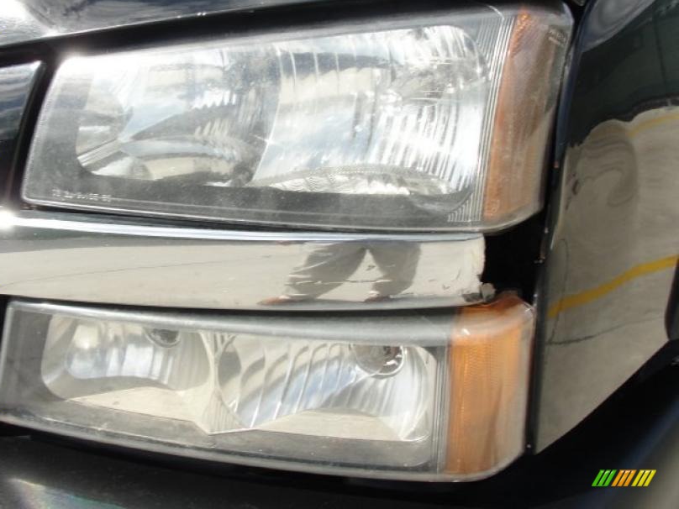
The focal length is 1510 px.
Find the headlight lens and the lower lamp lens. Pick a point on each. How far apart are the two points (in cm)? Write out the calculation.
Headlight lens: pixel (313, 123), depth ≈ 129.8 cm
Lower lamp lens: pixel (276, 385), depth ≈ 131.1 cm
Gap across the image ≈ 22.8 cm
Depth gap = 131.1 - 129.8 = 1.3 cm
Straight-line distance = √(gap across the image² + depth gap²) = √(22.8² + 1.3²) = 22.8 cm
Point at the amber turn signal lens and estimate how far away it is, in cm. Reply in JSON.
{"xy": [489, 385], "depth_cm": 124.8}
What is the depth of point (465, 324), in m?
1.25
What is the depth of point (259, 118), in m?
1.31
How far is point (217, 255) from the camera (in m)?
1.28
